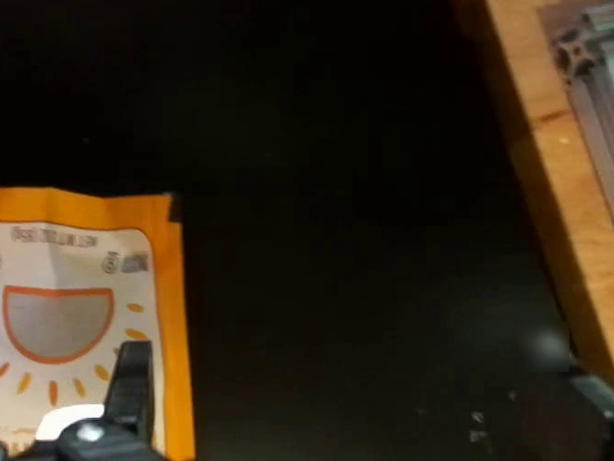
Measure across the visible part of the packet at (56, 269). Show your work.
Physical size ≈ 12.1 cm
Endpoints: (54, 407), (58, 190)
Apparent size = √((58 − 54)² + (407 − 190)²) = 217 px
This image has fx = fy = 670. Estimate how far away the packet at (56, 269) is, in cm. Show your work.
Depth = focal length × physical size ÷ apparent size = 670 × 12.1 ÷ 217 = 37.4 cm
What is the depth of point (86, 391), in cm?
36.2
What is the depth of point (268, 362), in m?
0.378
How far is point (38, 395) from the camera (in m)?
0.359
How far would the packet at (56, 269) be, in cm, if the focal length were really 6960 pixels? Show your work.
Depth = focal length × physical size ÷ apparent size = 6960 × 12.1 ÷ 217 = 388.1 cm
